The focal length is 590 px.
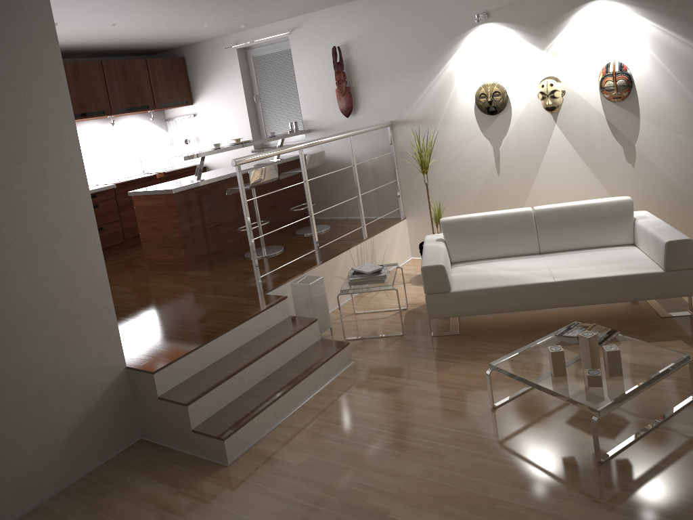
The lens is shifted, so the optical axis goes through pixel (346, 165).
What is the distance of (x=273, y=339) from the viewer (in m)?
3.97

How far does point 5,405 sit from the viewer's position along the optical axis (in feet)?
9.72

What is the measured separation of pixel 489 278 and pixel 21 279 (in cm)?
293

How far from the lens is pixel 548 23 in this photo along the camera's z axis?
519 cm

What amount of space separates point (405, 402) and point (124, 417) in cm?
166

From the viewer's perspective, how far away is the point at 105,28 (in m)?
5.55

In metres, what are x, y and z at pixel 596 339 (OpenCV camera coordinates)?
(1.28, 0.89, 3.03)

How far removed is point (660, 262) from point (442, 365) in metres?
1.60

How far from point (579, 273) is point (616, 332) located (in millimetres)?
741

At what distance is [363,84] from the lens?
20.9 ft

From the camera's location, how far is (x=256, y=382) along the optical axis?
3.70 meters

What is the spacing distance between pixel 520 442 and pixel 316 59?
15.3 ft

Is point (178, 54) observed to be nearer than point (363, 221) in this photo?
No

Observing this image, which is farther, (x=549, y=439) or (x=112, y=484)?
(x=112, y=484)

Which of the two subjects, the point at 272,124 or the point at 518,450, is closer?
the point at 518,450

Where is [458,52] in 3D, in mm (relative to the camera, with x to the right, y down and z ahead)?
(1077, -1083, 5697)

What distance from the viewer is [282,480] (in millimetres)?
2946

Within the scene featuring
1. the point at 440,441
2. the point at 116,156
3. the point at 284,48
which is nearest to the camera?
the point at 440,441

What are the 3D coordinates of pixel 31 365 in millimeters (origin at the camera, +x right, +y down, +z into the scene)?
(-1636, 1039, 3078)

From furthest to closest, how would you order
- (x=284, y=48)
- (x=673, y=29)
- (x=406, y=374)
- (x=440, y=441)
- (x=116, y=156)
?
(x=116, y=156) > (x=284, y=48) > (x=673, y=29) > (x=406, y=374) > (x=440, y=441)

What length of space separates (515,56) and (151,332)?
12.5ft

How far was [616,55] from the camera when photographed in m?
4.93

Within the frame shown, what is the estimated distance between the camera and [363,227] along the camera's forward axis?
5.73 m
